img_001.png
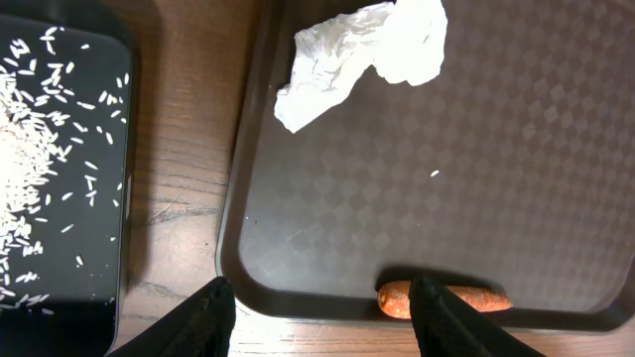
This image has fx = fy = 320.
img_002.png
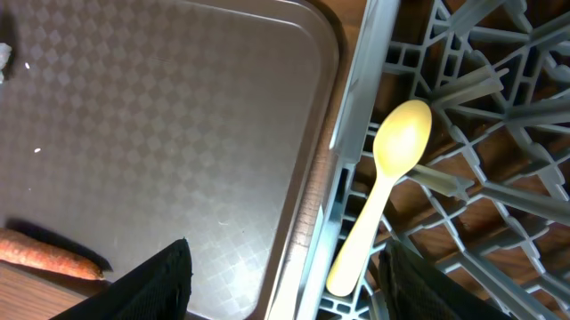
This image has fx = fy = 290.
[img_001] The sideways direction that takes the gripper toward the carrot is right.
